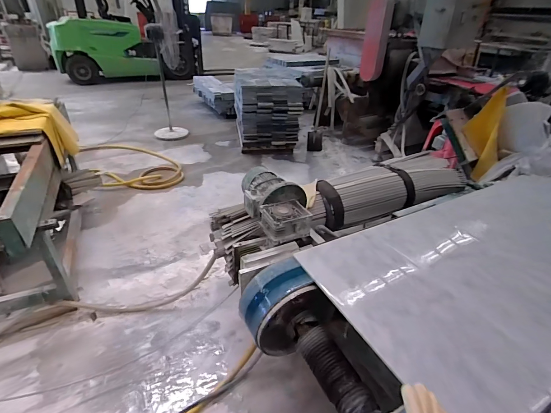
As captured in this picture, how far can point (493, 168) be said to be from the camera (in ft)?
5.08

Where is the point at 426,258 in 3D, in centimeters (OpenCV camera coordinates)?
(44.2, 15.1, 91.5)

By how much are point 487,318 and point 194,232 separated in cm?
178.0

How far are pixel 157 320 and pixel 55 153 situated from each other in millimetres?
1108

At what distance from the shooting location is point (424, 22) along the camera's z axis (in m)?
2.35

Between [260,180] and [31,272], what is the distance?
1.40 m

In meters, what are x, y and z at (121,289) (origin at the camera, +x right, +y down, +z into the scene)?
(-0.843, 0.457, 1.713)

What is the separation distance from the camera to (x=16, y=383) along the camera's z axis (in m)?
1.27

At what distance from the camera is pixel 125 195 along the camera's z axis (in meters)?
2.45

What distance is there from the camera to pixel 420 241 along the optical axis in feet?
3.47

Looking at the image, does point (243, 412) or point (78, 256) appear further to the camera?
point (78, 256)

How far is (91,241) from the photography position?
1899 mm

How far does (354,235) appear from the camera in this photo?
1029 mm

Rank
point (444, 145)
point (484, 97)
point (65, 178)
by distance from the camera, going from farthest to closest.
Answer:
point (444, 145) > point (65, 178) > point (484, 97)

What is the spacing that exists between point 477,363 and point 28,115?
2279mm

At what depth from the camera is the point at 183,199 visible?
2504 mm

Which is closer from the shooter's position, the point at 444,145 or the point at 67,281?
the point at 67,281

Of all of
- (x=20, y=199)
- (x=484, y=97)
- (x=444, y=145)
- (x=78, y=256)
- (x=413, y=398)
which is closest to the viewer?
(x=413, y=398)

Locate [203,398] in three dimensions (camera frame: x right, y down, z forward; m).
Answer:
(-0.295, 0.794, 1.288)

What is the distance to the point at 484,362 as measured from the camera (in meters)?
0.67

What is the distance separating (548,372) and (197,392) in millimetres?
1188

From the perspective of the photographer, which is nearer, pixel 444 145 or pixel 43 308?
pixel 43 308

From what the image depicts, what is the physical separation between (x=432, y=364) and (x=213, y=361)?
104.4 cm
